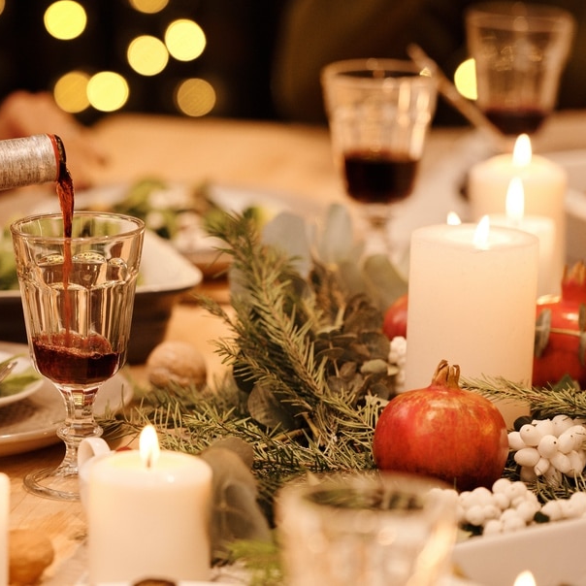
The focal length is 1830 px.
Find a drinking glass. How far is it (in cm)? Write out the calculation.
Position in the image: (75, 317)
Edge pixels: (66, 499), (81, 212)
Size in the image = sqrt((81 - 66)^2 + (499 - 212)^2) = 287 px
Physical size ≈ 16.4 cm
Depth = focal length * physical size / size in the image = 1830 * 16.4 / 287 = 104.6 cm
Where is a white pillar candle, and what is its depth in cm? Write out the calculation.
Position in the image: (473, 303)
Edge pixels: (469, 224), (508, 424)
Size in the image = sqrt((508 - 469)^2 + (424 - 224)^2) = 204 px
Physical size ≈ 11.7 cm
Depth = focal length * physical size / size in the image = 1830 * 11.7 / 204 = 105.0 cm
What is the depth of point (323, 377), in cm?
107.8
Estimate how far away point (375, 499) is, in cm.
80.4
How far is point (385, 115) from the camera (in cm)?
147.9
